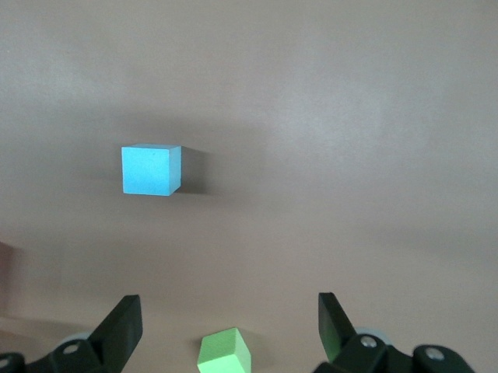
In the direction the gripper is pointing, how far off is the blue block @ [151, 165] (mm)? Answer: Estimated 216 mm.
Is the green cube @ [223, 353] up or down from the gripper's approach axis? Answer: To aim directly at the green cube @ [223, 353], the end effector must shift, in its own frame, down.
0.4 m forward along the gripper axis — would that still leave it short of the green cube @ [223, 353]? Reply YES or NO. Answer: NO
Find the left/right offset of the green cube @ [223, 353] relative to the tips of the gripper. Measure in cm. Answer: Roughly 2.6 cm left for the green cube @ [223, 353].
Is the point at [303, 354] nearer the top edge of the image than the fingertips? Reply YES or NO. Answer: NO.
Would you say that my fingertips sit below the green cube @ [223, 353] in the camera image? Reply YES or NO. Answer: NO.
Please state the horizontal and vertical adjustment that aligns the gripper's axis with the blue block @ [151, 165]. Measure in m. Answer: To line the gripper up with the blue block @ [151, 165] in its own frame, it should move 0.110 m left and 0.063 m up.
